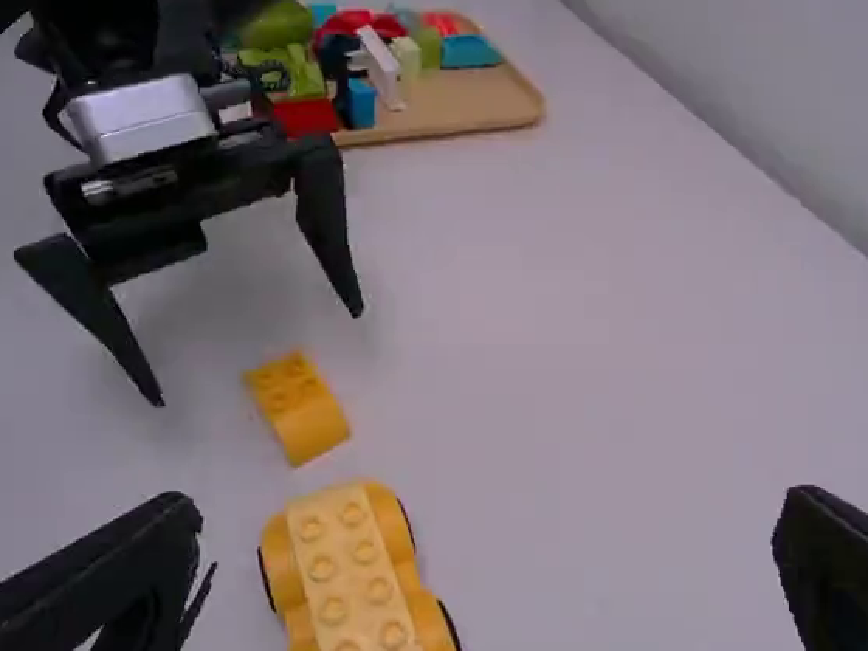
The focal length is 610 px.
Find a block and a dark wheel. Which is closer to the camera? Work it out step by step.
Block: at (290, 394), depth ≈ 29.8 cm
Dark wheel: at (445, 613), depth ≈ 23.0 cm
Compare the depths: 23.0 < 29.8
Closer: dark wheel
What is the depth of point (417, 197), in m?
0.458
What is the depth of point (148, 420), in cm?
30.3
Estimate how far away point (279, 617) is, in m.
0.243
